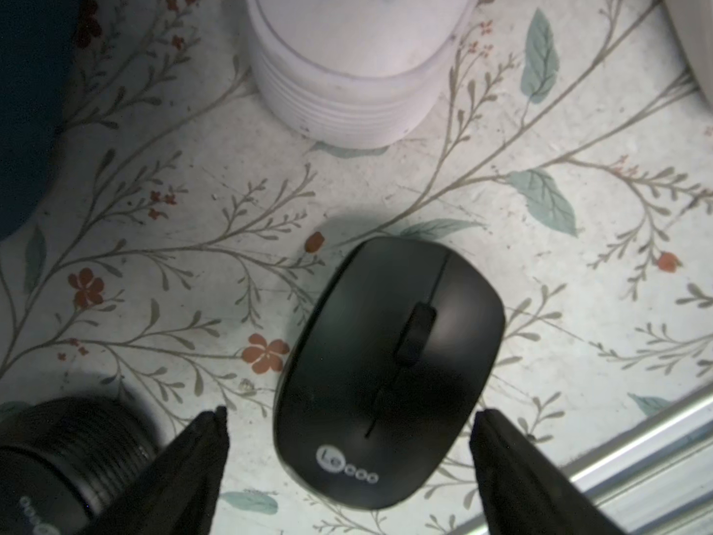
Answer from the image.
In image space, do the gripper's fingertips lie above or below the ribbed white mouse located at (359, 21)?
The gripper's fingertips appear below the ribbed white mouse located at (359, 21) in the shot.
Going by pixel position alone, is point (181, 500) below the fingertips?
Yes.
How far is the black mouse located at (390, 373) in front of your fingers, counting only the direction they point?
Approx. 0.6 centimetres.
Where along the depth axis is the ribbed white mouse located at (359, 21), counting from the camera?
The camera is 7.3 centimetres from the ribbed white mouse located at (359, 21).
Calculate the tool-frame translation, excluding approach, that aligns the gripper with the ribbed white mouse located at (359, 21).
The alignment correction needed for the ribbed white mouse located at (359, 21) in gripper coordinates is 0.3 centimetres right and 9.5 centimetres up.
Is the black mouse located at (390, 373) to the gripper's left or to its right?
That's right.
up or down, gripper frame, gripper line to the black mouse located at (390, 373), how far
Go 1.4 centimetres up.
